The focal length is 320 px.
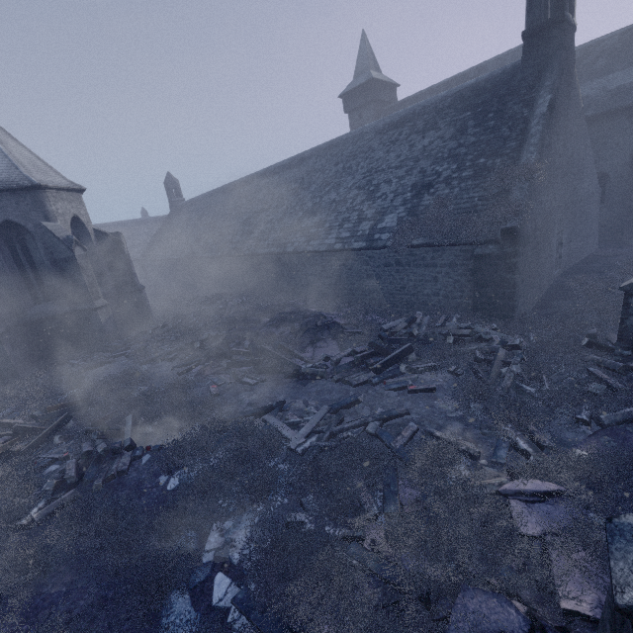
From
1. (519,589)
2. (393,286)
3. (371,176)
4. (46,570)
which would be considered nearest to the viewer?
(519,589)

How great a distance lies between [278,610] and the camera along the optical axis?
11.9 ft

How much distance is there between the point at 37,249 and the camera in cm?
1352

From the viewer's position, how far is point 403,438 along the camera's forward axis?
6121 mm

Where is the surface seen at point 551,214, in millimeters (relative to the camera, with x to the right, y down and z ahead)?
(9190, -4005, 12383)

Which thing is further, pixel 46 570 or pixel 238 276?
pixel 238 276

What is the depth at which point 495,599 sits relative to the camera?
3.24m

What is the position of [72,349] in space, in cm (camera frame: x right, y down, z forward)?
(-1129, 153, 1466)

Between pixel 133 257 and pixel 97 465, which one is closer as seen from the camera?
pixel 97 465

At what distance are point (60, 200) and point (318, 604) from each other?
17845mm

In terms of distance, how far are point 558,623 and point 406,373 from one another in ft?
18.9

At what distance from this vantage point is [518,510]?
4320 mm

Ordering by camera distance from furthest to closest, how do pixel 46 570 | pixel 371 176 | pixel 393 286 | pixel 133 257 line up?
pixel 133 257 > pixel 371 176 > pixel 393 286 > pixel 46 570

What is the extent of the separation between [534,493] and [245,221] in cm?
2372

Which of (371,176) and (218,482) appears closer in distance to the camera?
(218,482)

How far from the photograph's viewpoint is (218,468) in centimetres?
595

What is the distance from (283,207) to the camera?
21.0m

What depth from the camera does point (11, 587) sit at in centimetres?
455

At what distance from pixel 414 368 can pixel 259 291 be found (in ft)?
49.9

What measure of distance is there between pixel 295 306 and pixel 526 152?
35.0 ft

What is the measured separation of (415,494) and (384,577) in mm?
1444

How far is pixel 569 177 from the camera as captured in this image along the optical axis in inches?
544

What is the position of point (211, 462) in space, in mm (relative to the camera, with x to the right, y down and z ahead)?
(-2023, 2802, 6078)
